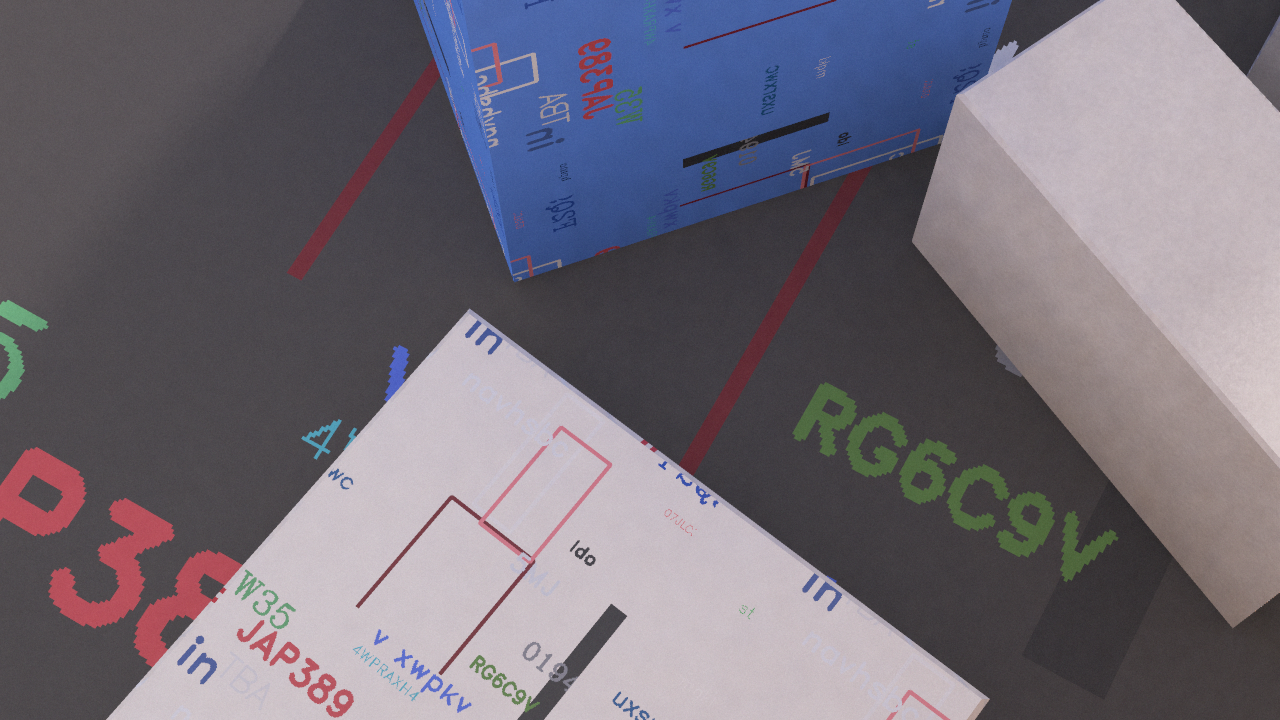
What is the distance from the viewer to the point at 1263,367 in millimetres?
226

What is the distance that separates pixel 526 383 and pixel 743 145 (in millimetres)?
47

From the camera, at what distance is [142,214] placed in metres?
0.29

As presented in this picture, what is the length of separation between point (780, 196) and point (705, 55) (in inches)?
2.07

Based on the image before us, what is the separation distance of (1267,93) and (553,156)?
11.0 cm

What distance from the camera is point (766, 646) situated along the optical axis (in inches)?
9.28

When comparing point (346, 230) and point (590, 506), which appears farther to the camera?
point (346, 230)

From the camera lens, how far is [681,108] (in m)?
0.25

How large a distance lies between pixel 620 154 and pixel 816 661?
2.82 inches

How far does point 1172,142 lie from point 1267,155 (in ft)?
0.04

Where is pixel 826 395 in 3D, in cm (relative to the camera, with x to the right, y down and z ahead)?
(2.7, 0.5, 27.5)

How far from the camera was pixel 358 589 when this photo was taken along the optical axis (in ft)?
0.78

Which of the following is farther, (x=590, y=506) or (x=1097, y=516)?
(x=1097, y=516)

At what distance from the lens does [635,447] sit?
245mm

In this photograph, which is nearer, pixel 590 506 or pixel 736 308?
pixel 590 506

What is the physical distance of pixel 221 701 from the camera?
23.4 centimetres

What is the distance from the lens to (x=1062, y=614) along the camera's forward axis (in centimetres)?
26.3

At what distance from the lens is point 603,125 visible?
245 mm

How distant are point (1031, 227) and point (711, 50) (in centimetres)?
4.7

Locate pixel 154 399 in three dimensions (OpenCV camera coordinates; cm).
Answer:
(-7.0, 0.6, 27.6)

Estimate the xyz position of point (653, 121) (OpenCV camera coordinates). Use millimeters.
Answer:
(2, -31, 249)
